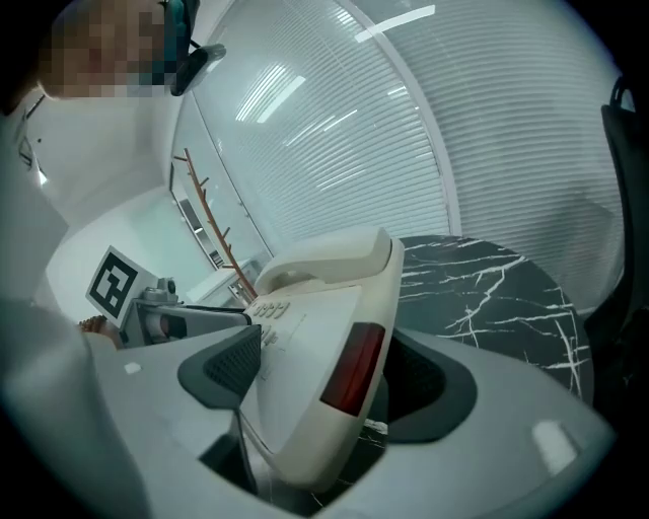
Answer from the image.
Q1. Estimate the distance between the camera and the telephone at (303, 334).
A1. 80 mm.

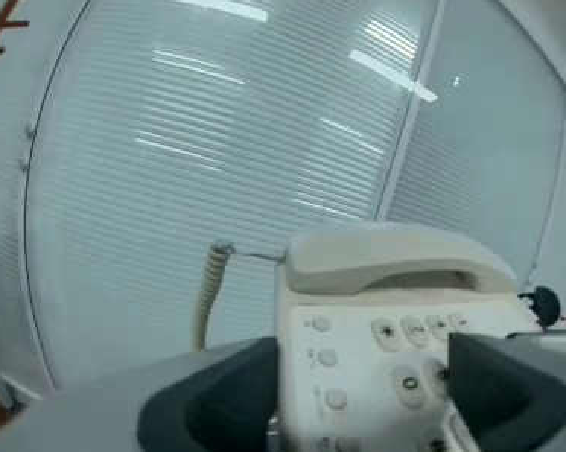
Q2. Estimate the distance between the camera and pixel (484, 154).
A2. 603 mm.

